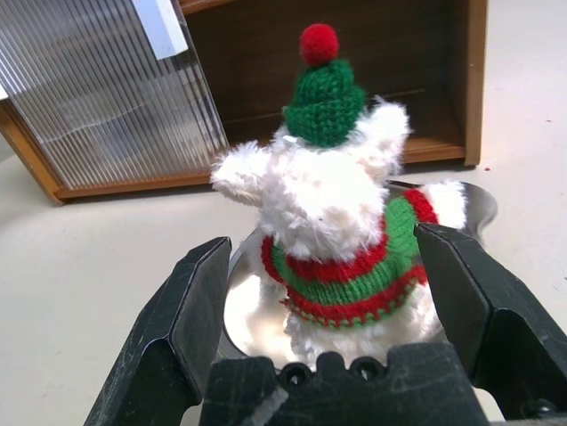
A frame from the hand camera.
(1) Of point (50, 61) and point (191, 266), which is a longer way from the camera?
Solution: point (50, 61)
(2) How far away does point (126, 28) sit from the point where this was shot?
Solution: 304 mm
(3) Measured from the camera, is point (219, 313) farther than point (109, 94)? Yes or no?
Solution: no
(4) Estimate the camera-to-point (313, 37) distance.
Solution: 112 mm
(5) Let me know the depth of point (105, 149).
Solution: 388 mm
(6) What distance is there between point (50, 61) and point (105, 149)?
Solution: 96 mm
